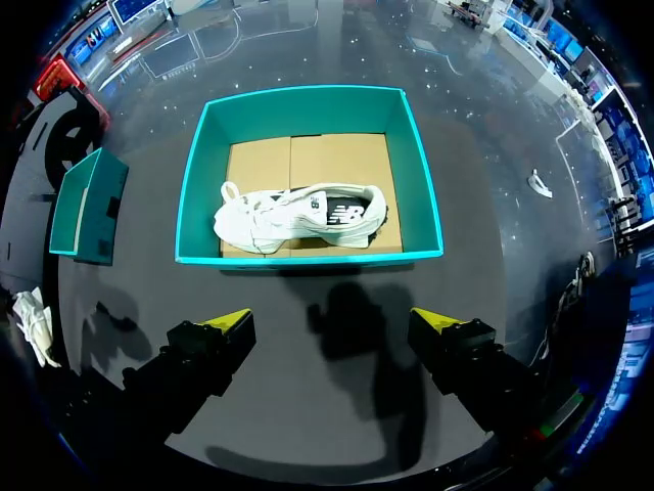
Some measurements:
the white sneaker at pixel (308, 215) camera depth ... 302 mm
point (228, 113) camera depth ... 338 mm
sensor-to-point (286, 277) distance ... 383 mm
point (480, 107) camera distance ... 508 mm
larger camera distance point (509, 214) or point (331, 224) ... point (509, 214)
range to point (202, 272) ... 379 mm
